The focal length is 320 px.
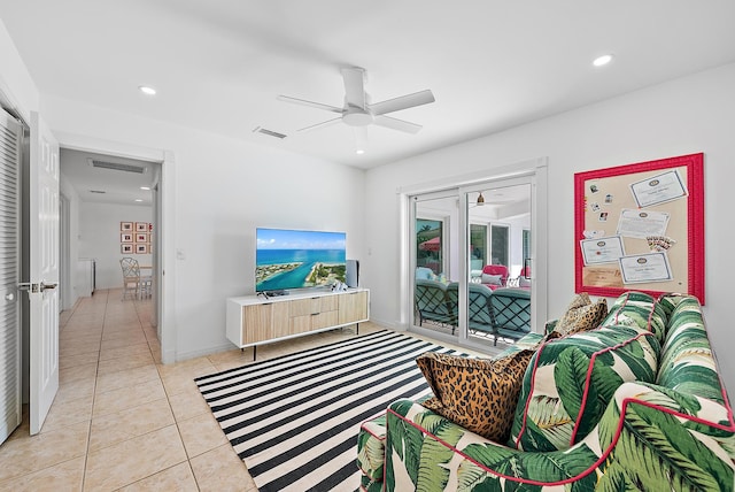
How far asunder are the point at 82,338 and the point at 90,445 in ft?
9.37

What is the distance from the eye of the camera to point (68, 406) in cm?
238

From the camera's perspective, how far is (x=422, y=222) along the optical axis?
4582mm

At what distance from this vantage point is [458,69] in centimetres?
229

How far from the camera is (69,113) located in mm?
2781

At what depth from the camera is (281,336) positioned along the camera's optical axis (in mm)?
3547

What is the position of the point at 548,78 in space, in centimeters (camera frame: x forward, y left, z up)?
(239, -136, 125)

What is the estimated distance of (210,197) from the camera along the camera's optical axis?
357cm

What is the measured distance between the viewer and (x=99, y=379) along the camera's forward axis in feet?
9.36

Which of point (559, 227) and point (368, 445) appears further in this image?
point (559, 227)

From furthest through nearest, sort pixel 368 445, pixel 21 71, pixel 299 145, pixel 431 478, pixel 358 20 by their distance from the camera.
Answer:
pixel 299 145
pixel 21 71
pixel 358 20
pixel 368 445
pixel 431 478

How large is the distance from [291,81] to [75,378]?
3.22 m

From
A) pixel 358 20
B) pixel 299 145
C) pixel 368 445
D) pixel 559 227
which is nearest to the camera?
pixel 368 445

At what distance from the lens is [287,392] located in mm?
2643

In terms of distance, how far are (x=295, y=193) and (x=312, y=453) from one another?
314cm

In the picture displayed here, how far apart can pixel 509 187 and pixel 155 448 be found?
148 inches

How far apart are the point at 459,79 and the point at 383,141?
1496mm

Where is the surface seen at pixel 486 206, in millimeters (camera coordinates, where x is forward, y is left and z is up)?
(3840, -1433, 478)

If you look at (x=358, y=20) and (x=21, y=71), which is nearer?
(x=358, y=20)

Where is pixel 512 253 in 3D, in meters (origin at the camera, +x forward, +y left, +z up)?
(3.67, -1.67, -0.09)

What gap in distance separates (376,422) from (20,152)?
290 centimetres

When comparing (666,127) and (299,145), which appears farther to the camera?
(299,145)

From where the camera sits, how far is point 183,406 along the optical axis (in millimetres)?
2420
